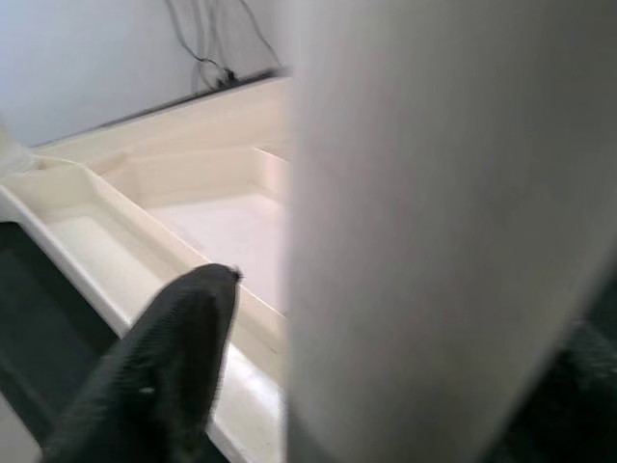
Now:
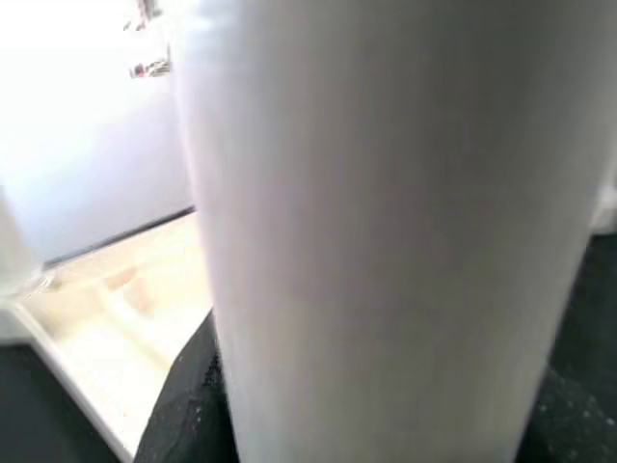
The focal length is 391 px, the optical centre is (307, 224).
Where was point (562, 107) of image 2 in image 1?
out of view
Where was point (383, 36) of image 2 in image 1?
out of view
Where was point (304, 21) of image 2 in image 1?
out of view
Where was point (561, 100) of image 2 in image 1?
out of view
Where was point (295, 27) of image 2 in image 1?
out of view
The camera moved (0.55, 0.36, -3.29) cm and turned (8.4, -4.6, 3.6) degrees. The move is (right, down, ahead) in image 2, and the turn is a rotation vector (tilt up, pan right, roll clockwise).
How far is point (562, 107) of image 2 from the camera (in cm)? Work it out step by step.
Same point in image 1: out of view, so can't triangulate
Estimated depth ~ 4.1 cm
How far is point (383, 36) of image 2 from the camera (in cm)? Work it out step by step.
Same point in image 1: out of view, so can't triangulate
Estimated depth ~ 3.7 cm
